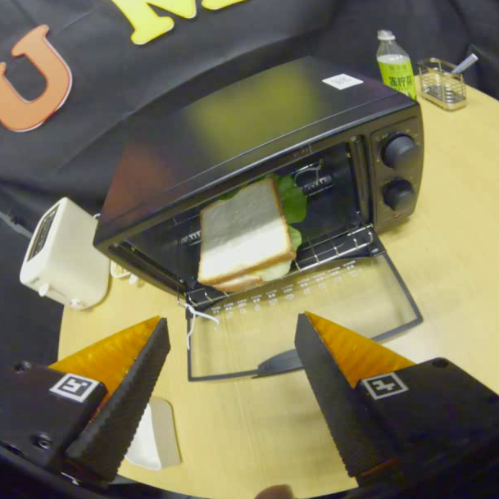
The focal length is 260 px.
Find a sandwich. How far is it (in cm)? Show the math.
Position in the image: (244, 234)
Edges: (199, 259), (287, 222)
Size in the image = sqrt((287 - 199)^2 + (259 - 222)^2) = 95 px
Real size: about 10.5 cm
Distance from the camera = focal length * real size / size in the image = 260 * 10.5 / 95 = 28.7 cm
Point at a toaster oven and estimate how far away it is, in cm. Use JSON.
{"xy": [267, 164], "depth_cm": 19.6}
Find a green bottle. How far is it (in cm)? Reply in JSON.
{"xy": [396, 66], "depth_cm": 30.1}
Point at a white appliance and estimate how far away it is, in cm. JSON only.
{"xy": [63, 255], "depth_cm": 41.6}
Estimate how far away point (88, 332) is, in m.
0.422
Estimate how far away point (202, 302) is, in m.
0.321
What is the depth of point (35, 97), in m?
0.468
